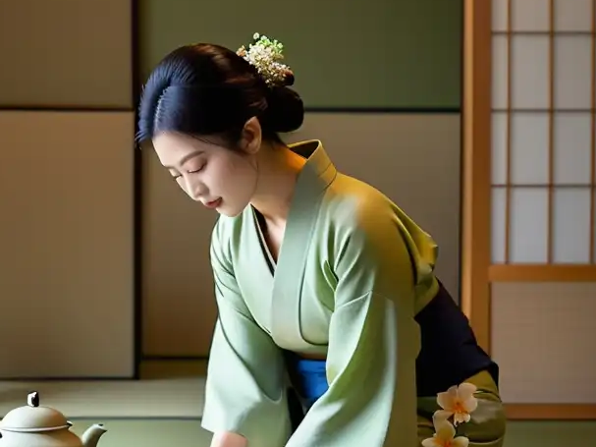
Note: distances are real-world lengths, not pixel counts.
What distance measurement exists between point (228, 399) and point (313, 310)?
0.96 feet

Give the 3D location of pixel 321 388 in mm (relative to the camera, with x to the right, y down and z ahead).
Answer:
(48, 334, 2554)

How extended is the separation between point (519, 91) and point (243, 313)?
6.64ft

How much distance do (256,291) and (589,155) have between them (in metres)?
2.13

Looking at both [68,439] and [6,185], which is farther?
[6,185]

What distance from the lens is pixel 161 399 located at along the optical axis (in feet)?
14.2

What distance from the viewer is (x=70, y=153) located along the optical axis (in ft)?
15.4

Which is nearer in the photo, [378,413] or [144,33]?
[378,413]

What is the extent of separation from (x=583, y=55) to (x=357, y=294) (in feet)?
7.53

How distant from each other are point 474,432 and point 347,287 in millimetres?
432

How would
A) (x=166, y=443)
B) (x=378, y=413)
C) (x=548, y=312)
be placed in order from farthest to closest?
(x=548, y=312) → (x=166, y=443) → (x=378, y=413)

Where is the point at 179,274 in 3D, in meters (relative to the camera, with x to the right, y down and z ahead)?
(-0.47, 0.20, 4.98)

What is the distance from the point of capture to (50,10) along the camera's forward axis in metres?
4.69

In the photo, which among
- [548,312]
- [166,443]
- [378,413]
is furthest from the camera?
[548,312]

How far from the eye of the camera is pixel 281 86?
2.46 meters

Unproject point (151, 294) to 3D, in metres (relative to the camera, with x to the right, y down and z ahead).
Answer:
(-0.58, 0.28, 4.98)

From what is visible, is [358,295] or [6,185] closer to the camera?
[358,295]

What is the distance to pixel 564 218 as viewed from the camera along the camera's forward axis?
4352 millimetres

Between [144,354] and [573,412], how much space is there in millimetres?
1698

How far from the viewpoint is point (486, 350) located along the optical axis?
168 inches

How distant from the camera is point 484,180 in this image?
4309 mm

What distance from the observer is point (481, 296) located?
14.0 feet

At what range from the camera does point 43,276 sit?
4723mm
